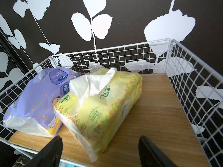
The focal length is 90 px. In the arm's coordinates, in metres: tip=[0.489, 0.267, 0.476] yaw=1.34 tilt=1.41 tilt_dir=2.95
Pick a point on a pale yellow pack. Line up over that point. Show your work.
Pale yellow pack: pixel (101, 106)
Going straight down, the gripper lands at: (102, 145)
Offset right in the image ≈ 0.004 m
Offset up in the image ≈ 0.031 m
Image right, in the arm's axes = (cos(yaw), sin(yaw)) = (cos(1.34), sin(1.34)) = (0.229, 0.973)
Image up, in the arm's axes = (-sin(yaw), cos(yaw)) = (-0.973, 0.229)
Move = offset right × image right + offset up × image up = 0.004 × (0.229, 0.973) + 0.031 × (-0.973, 0.229) = (-0.029, 0.011) m
Goal = tip + move = (0.489, 0.267) + (-0.029, 0.011) = (0.460, 0.278) m
Length of the move = √((-0.029)² + 0.011²) = 0.031 m
Lined up to begin with (within 0.02 m)? 0.031 ≥ 0.02, so no
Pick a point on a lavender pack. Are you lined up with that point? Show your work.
Lavender pack: pixel (36, 101)
Going straight down, the gripper lands at: (102, 145)
Offset right in the image ≈ -0.092 m
Offset up in the image ≈ 0.050 m
Image right, in the arm's axes = (cos(yaw), sin(yaw)) = (cos(1.34), sin(1.34)) = (0.229, 0.973)
Image up, in the arm's axes = (-sin(yaw), cos(yaw)) = (-0.973, 0.229)
Move = offset right × image right + offset up × image up = -0.092 × (0.229, 0.973) + 0.050 × (-0.973, 0.229) = (-0.070, -0.078) m
Goal = tip + move = (0.489, 0.267) + (-0.070, -0.078) = (0.419, 0.189) m
Length of the move = √((-0.070)² + (-0.078)²) = 0.105 m
Lined up (within 0.02 m)? 0.105 ≥ 0.02, so no
